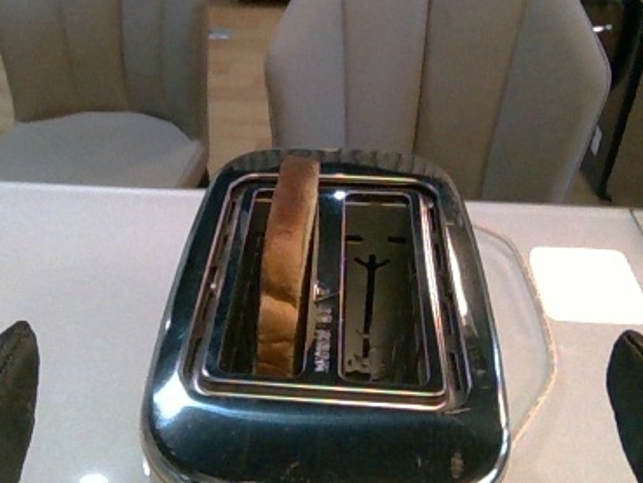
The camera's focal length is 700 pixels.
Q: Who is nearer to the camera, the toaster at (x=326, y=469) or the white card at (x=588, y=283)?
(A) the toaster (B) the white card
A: A
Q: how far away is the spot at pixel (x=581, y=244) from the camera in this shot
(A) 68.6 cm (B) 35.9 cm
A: A
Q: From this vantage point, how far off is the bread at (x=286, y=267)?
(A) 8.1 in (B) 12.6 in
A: B
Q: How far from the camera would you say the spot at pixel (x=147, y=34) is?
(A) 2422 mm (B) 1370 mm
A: B
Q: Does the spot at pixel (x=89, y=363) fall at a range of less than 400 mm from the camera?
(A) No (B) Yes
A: A
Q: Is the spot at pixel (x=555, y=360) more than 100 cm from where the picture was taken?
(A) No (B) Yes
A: A
